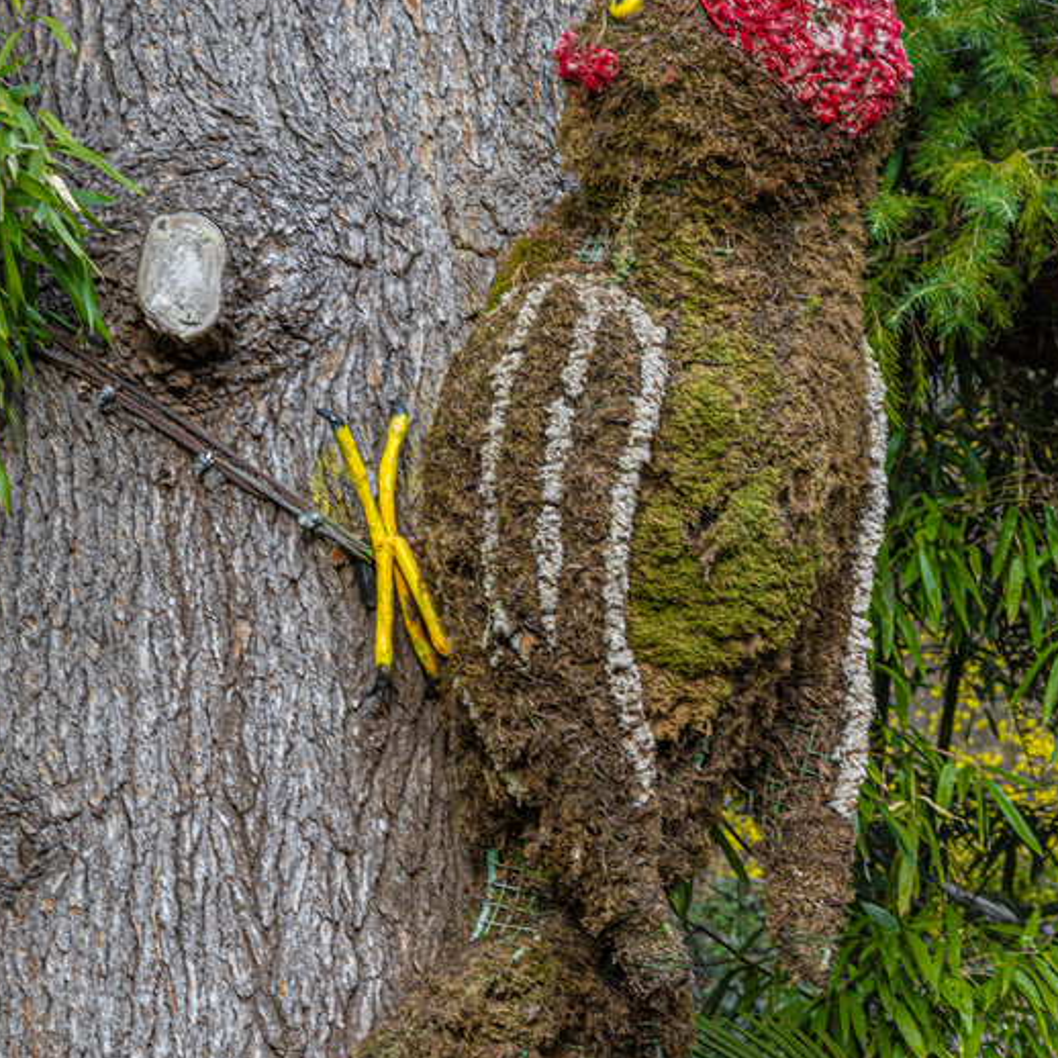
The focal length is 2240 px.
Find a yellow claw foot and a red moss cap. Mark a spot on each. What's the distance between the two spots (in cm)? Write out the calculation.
Yellow claw foot: at (391, 552), depth ≈ 285.8 cm
Red moss cap: at (797, 13), depth ≈ 276.5 cm
Gap in the image plane ≈ 83.6 cm
Depth gap = 285.8 - 276.5 = 9.3 cm
Distance = √(gap in the image plane² + depth gap²) = √(83.6² + 9.3²) = 84.1 cm
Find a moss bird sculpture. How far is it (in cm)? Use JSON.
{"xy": [650, 568], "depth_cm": 271.0}
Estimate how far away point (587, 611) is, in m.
2.70
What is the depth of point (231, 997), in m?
2.77
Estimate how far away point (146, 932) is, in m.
2.78
